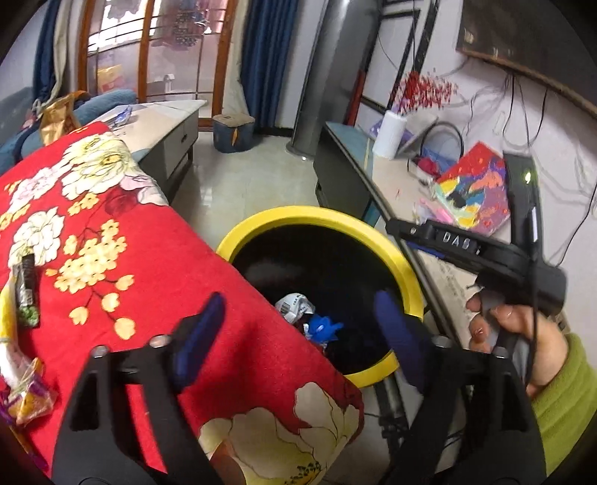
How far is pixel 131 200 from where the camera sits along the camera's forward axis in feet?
0.670

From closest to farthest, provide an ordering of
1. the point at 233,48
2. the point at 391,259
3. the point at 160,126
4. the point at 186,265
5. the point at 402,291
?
1. the point at 186,265
2. the point at 402,291
3. the point at 391,259
4. the point at 160,126
5. the point at 233,48

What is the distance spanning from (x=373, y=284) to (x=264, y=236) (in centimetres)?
18.8

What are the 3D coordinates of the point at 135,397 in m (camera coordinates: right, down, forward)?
(-0.098, 0.097, 0.086)

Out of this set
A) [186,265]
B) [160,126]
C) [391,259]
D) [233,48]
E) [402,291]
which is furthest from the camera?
[233,48]

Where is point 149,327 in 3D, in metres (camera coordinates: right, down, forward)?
(-0.101, 0.062, 0.124)

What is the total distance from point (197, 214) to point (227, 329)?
1.035 meters

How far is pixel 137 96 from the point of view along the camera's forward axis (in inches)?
58.81

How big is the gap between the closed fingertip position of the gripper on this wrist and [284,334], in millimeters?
40

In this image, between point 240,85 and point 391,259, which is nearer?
point 391,259

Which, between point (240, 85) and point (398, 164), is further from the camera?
point (240, 85)

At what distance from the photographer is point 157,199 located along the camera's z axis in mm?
222

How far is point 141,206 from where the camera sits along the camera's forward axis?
0.669 feet

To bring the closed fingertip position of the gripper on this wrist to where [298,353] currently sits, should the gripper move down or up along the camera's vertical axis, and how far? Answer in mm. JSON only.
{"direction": "down", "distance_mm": 44}

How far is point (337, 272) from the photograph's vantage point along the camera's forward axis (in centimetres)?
40.2

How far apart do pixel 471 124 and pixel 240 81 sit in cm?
157.3

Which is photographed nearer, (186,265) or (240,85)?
(186,265)

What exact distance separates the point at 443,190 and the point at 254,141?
1.558 m

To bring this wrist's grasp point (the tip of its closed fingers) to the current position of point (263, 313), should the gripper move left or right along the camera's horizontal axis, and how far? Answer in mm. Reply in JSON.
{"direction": "left", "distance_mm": 25}

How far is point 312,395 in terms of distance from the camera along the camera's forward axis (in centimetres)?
12.2

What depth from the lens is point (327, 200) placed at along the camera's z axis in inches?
42.75

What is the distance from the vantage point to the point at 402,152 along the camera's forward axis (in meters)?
0.927

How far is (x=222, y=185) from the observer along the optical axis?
1.269 m

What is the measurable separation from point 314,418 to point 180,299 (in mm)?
124

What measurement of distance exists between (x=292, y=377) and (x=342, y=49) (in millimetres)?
1722

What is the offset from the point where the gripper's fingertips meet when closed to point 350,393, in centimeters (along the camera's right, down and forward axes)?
(4.1, 8.6, 1.4)

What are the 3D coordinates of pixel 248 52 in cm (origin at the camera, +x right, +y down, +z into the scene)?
(-37.3, -139.1, 127.8)
